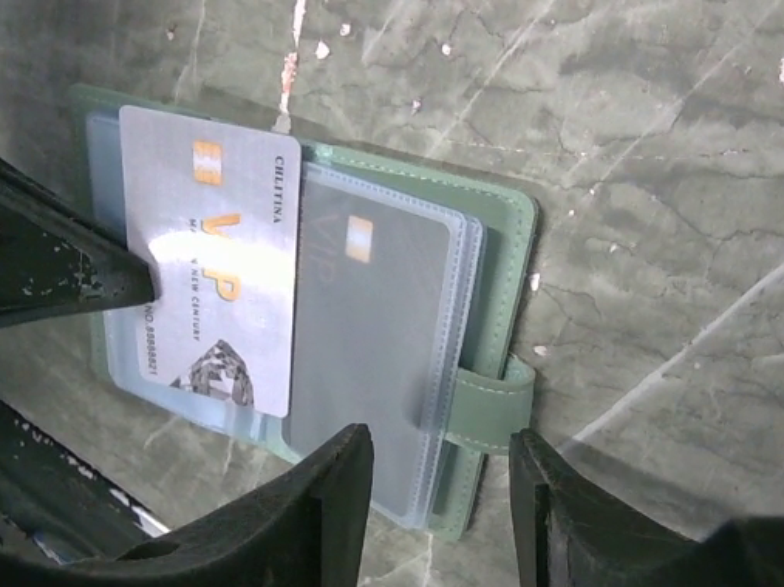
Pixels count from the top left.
Operator: Does aligning the hand with the card holder seen at (x=506, y=247) involve moving right? Write 1 for yes and 0 for no.
Robot: 1
Operator: How much further along its pointing direction must the tool tip go to reach the level of the card holder seen at (x=506, y=247)?
Robot: 3.3 cm.
